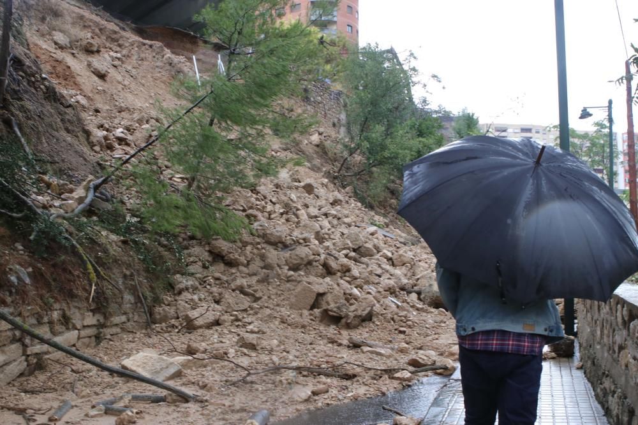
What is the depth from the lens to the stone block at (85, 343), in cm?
679.3
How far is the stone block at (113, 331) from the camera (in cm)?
719.1
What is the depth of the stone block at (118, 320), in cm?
729.1
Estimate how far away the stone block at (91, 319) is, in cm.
693.4
